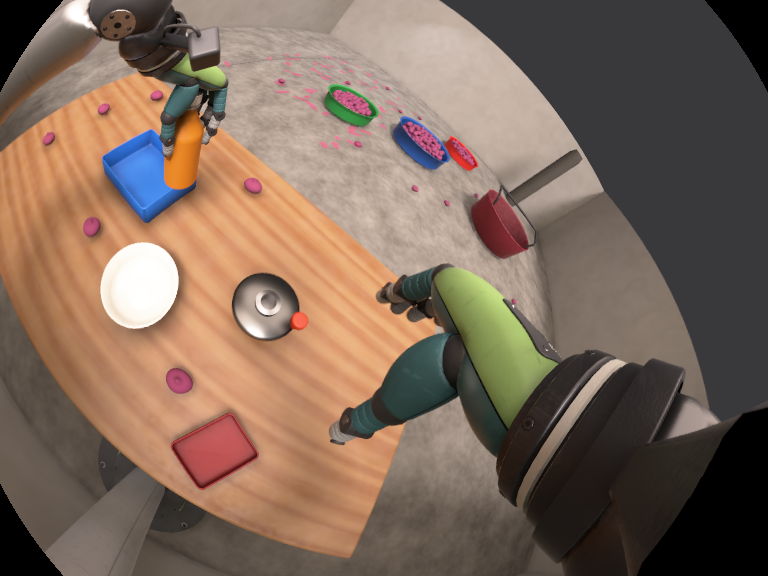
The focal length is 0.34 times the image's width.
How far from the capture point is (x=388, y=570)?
2.930ft

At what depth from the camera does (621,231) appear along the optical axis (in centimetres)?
351.1

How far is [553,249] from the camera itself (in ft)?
16.669

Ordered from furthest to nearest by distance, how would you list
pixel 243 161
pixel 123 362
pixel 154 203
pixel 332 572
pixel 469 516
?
pixel 469 516
pixel 332 572
pixel 243 161
pixel 154 203
pixel 123 362

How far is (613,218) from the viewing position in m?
3.841

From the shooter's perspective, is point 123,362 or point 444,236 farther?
point 444,236

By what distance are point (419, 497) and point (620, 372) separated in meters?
1.789

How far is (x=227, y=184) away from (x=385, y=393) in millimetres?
610

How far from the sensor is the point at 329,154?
2.034 meters

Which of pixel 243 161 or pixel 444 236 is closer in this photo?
pixel 243 161

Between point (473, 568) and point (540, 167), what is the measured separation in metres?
7.022

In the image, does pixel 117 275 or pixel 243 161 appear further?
pixel 243 161

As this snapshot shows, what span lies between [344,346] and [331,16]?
6.901m

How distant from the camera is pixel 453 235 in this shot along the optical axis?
2724 millimetres

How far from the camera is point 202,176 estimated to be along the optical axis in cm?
46.4

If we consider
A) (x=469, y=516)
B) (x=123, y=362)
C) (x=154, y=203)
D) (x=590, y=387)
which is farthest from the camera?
(x=469, y=516)

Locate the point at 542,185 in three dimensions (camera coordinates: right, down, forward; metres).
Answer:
(3.341, -2.161, 4.478)

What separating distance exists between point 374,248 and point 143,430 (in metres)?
1.761

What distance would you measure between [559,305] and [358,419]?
5.121 metres

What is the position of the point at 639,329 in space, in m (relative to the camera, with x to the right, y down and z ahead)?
(3.639, 0.591, 2.386)

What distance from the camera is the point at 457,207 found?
10.234 feet

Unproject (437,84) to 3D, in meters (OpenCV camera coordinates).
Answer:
(1.186, -4.512, 4.442)

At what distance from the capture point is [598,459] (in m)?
0.031
